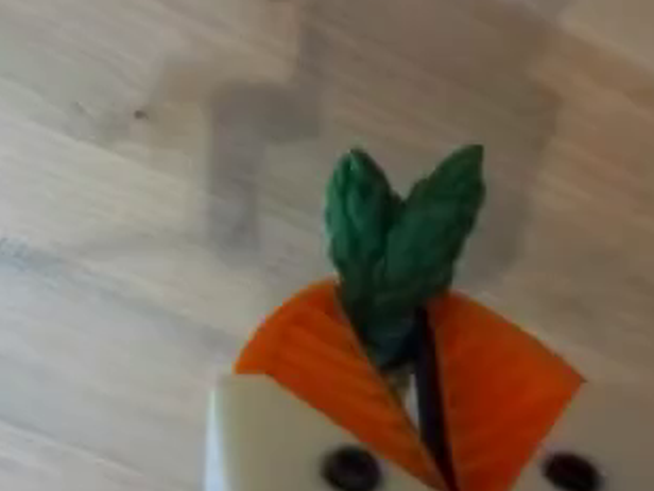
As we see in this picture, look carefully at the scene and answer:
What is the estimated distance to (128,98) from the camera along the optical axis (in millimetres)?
255

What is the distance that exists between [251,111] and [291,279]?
0.07 m

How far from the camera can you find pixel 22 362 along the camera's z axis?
11.81 inches

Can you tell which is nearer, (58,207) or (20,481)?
(58,207)

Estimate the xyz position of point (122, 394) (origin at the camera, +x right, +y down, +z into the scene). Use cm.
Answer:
(-8.5, 6.2, 31.1)

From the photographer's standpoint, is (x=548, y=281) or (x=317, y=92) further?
(x=548, y=281)

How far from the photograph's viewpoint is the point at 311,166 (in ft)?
0.89

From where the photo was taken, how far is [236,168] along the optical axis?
0.885 ft

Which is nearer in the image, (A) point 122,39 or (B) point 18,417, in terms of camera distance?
(A) point 122,39

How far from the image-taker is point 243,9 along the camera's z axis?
245mm

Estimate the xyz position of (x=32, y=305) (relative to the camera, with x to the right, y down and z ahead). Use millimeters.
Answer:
(-114, 23, 288)

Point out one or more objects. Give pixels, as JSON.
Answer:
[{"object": "small dark green vegetable", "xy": [400, 236]}]

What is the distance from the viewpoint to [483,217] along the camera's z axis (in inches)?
11.26

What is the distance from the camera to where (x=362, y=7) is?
248 mm

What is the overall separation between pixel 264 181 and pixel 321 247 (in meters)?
0.03

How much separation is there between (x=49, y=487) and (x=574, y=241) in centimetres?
24.1

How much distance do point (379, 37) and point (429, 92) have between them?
2.5 centimetres

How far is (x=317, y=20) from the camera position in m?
0.25
